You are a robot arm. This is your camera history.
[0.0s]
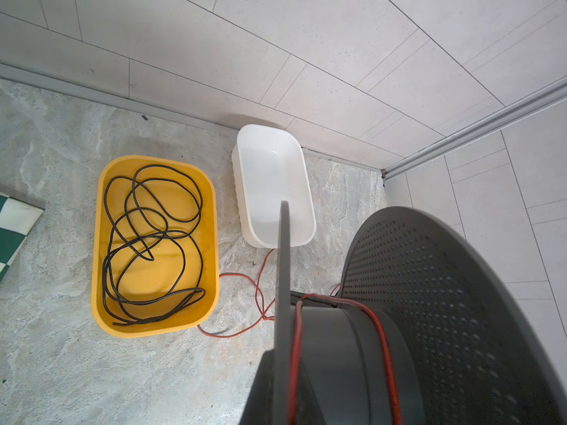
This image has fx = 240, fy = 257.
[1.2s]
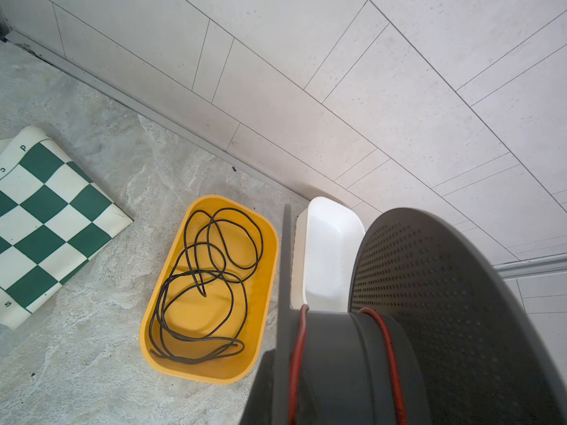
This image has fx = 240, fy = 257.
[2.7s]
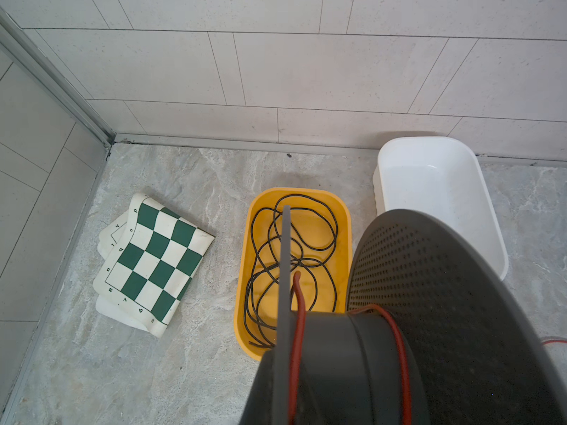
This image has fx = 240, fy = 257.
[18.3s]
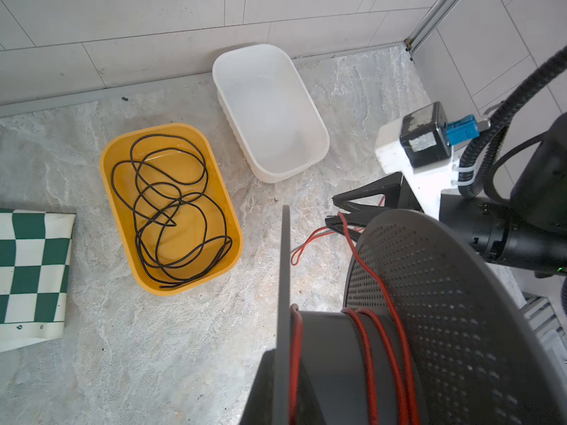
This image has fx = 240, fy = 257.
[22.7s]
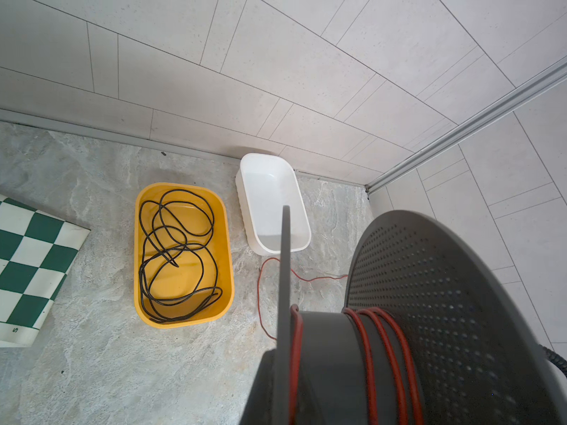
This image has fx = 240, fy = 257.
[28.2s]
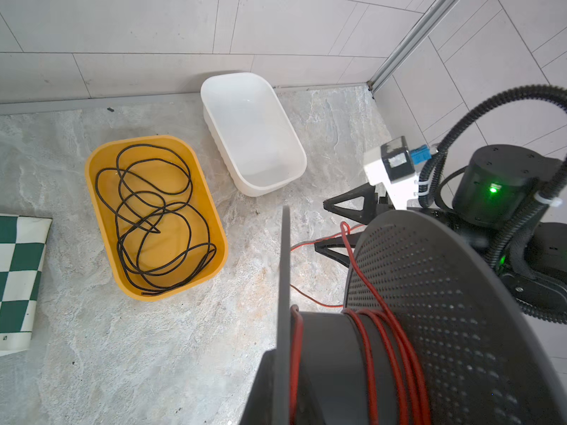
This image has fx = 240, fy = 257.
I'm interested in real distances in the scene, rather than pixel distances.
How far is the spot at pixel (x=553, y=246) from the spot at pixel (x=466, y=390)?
0.271 meters.

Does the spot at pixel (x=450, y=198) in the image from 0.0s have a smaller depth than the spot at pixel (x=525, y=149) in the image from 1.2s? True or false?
False.

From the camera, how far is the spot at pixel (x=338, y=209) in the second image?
0.549 meters.

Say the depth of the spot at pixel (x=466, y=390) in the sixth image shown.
0.076 meters.

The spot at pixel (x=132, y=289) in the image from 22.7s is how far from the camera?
0.405 meters.

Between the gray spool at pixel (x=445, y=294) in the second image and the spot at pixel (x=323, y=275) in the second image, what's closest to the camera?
The gray spool at pixel (x=445, y=294) in the second image.

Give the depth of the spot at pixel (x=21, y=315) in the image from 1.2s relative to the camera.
0.249 meters.

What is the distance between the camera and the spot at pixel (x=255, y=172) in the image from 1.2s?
0.538 meters.

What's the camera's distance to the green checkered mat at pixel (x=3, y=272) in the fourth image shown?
0.326 meters.

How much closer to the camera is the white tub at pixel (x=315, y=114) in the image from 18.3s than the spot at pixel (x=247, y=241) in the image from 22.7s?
0.088 meters.

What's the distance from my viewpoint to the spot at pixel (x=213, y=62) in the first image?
0.418 meters.

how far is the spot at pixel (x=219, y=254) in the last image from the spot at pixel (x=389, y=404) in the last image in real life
0.342 meters.

